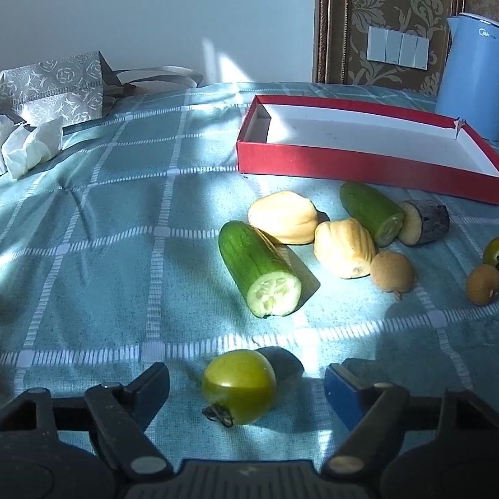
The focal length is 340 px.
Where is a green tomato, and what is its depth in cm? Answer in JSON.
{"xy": [239, 380], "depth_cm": 14.3}
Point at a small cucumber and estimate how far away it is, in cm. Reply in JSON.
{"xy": [269, 288], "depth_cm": 19.3}
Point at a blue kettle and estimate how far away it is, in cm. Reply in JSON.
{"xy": [478, 88], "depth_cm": 41.1}
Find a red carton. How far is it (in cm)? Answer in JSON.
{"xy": [286, 135], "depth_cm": 38.7}
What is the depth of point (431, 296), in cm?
21.1
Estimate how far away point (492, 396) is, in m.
0.154
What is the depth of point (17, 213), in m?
0.297
